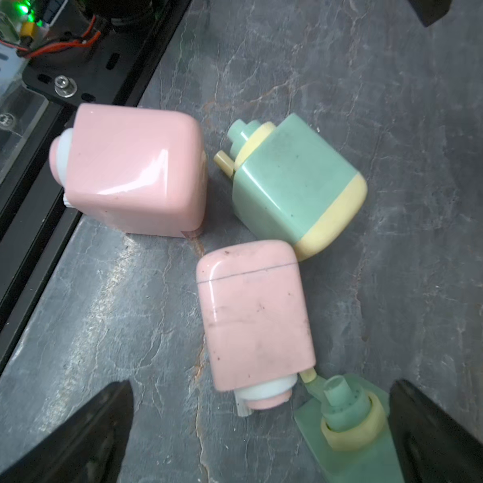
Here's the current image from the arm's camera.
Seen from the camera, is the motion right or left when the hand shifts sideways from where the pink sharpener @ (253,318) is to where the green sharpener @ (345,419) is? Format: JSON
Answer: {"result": "right"}
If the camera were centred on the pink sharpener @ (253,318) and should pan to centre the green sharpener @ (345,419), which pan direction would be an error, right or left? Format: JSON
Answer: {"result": "left"}
